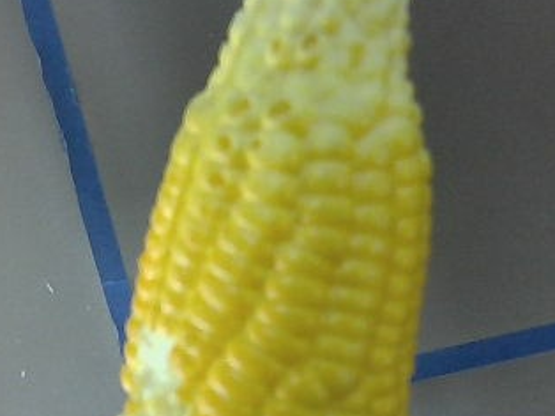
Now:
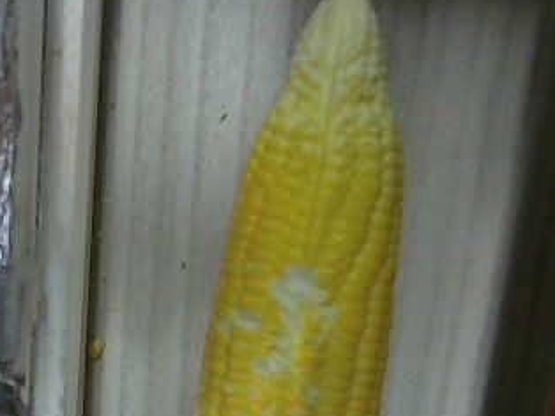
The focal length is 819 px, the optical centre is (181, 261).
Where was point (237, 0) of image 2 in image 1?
out of view
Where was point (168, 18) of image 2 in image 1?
out of view
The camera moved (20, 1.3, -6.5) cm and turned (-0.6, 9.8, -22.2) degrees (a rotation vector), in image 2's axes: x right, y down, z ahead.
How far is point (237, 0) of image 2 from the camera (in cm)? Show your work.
In image 1: out of view, so can't triangulate
Estimated depth ≈ 23.3 cm
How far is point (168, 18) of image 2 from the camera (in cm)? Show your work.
In image 1: out of view, so can't triangulate
Estimated depth ≈ 23.4 cm
